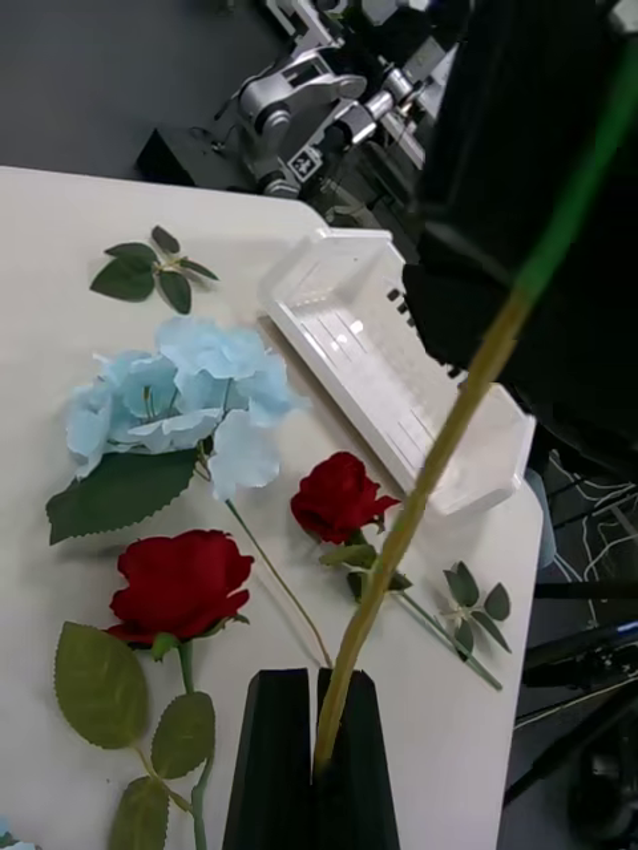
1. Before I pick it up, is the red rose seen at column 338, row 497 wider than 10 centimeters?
no
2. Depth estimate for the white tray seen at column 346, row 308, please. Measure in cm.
80.2 centimeters
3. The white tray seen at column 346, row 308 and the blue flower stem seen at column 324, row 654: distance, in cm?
53.4 centimeters
